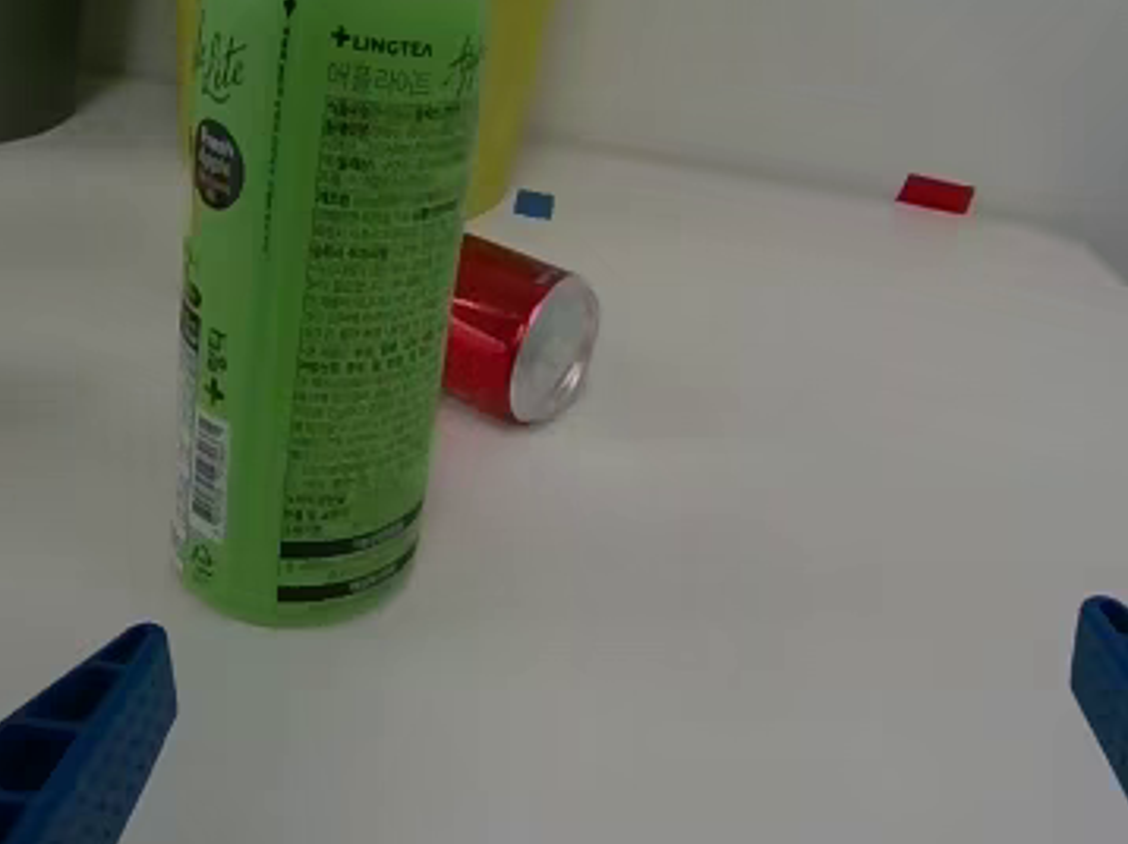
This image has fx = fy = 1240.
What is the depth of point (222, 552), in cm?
29.6
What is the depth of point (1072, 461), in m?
0.473
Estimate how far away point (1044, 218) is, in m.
0.754
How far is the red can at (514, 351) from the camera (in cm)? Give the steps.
Real span: about 5.4 cm
Edge pixels: (497, 419), (537, 260)
Apparent span = sqrt((537 - 497)^2 + (419 - 260)^2) = 164 px
Depth = focal length * real span / apparent span = 1240 * 5.4 / 164 = 40.8 cm
